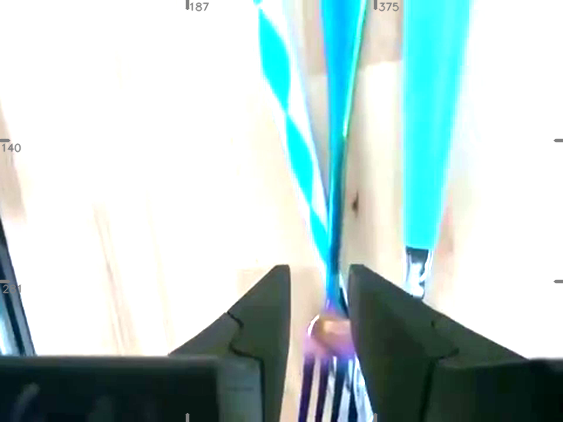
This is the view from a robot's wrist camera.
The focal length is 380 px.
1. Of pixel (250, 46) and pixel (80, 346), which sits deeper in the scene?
Pixel (80, 346).
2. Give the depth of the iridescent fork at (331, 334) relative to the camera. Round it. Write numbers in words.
Fifteen centimetres.
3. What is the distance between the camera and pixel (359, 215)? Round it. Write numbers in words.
Fourteen centimetres.
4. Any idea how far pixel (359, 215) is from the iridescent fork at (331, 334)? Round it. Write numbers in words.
Five centimetres.
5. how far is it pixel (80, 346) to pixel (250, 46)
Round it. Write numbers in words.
Eighteen centimetres.
